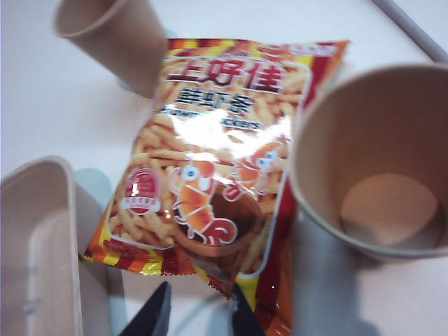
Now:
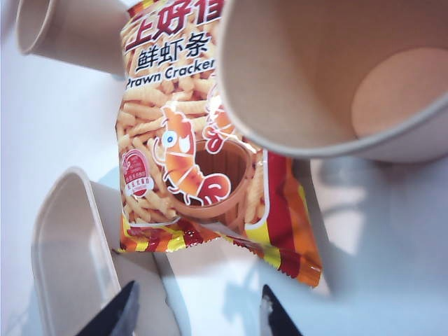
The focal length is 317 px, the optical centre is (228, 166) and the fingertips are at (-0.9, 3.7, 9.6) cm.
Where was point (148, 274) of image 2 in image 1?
[100, 288]
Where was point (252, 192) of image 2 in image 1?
[255, 246]
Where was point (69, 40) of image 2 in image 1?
[112, 45]
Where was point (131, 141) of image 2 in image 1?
[148, 160]
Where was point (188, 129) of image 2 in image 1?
[211, 171]
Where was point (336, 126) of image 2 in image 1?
[332, 210]
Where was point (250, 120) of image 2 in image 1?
[306, 195]
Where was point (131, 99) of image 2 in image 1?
[162, 124]
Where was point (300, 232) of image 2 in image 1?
[283, 293]
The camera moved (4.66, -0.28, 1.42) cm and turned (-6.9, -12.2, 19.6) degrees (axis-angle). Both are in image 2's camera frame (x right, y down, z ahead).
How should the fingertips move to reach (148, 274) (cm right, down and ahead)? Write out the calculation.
Match in image 1: (100, 288)
Lens distortion: small
With the camera's turn undone = (100, 288) rotated by (6.9, 12.2, -19.6) degrees = (213, 263)
Shift in x = 213 - 148 = 65 px
Pixels from centre = 213 - 228 = -15 px
Depth = (focal length * move right - pixels from centre * move ahead) / shift = (317 * 4.66 - (-15) * 1.42) / 65 = (1477.22 - (-21.3)) / 65 = 1498.52 / 65 = 23.1 cm
Right of the camera = (x - centre x) * depth / focal length = (148 - 228) * 23.1 / 317 = -5.8 cm
Down from the camera = (y - centre y) * depth / focal length = (274 - 166) * 23.1 / 317 = 7.9 cm
From the fingertips = (right, down, depth) - fingertips = (-5.8, 7.9, 23.1) - (-0.9, 3.7, 9.6) = (-4.9, 4.2, 13.5) cm
Between the fingers? no
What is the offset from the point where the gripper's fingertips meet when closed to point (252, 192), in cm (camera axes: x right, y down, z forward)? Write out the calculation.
Match in image 1: (255, 246)
Lens distortion: small
With the camera's turn undone = (255, 246) rotated by (6.9, 12.2, -19.6) degrees = (343, 184)
Shift in x = 343 - 252 = 91 px
Pixels from centre = 343 - 228 = 115 px
Depth = (focal length * move right - pixels from centre * move ahead) / shift = (317 * 4.66 - 115 * 1.42) / 91 = (1477.22 - 163.3) / 91 = 1313.92 / 91 = 14.4 cm
Right of the camera = (x - centre x) * depth / focal length = (252 - 228) * 14.4 / 317 = 1.1 cm
Down from the camera = (y - centre y) * depth / focal length = (192 - 166) * 14.4 / 317 = 1.2 cm
From the fingertips = (right, down, depth) - fingertips = (1.1, 1.2, 14.4) - (-0.9, 3.7, 9.6) = (2.0, -2.5, 4.8) cm
Between the fingers? no
